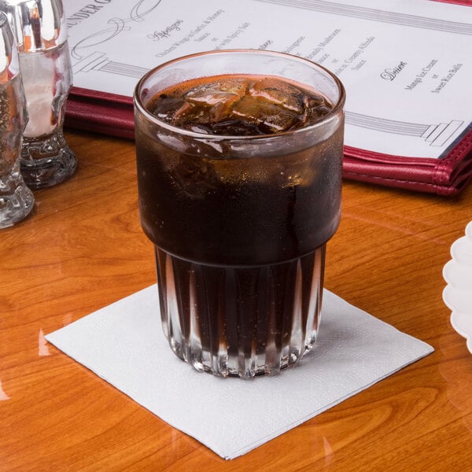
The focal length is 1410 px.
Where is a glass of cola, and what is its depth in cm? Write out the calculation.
Location: (240, 203)
Opposite edges: (235, 49), (240, 375)
Size in pixels = sqrt((240 - 235)**2 + (375 - 49)**2) = 326 px
Physical size ~ 13.3 cm
Depth = focal length * physical size / size in pixels = 1410 * 13.3 / 326 = 57.5 cm
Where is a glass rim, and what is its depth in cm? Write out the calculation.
Location: (238, 137)
Opposite edges: (133, 99), (345, 94)
Size in pixels = sqrt((345 - 133)**2 + (99 - 94)**2) = 212 px
Physical size ~ 8.4 cm
Depth = focal length * physical size / size in pixels = 1410 * 8.4 / 212 = 55.9 cm
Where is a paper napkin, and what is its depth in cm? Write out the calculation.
Location: (234, 401)
Opposite edges: (49, 338), (426, 354)
Size in pixels = sqrt((426 - 49)**2 + (354 - 338)**2) = 377 px
Physical size ~ 16.2 cm
Depth = focal length * physical size / size in pixels = 1410 * 16.2 / 377 = 60.6 cm
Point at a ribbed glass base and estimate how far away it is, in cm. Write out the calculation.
Location: (241, 312)
Opposite edges: (160, 312), (319, 311)
Size in pixels = sqrt((319 - 160)**2 + (312 - 311)**2) = 159 px
Physical size ~ 6.7 cm
Depth = focal length * physical size / size in pixels = 1410 * 6.7 / 159 = 59.4 cm
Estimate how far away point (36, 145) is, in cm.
75.4
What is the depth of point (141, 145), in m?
0.575
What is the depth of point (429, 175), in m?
0.727
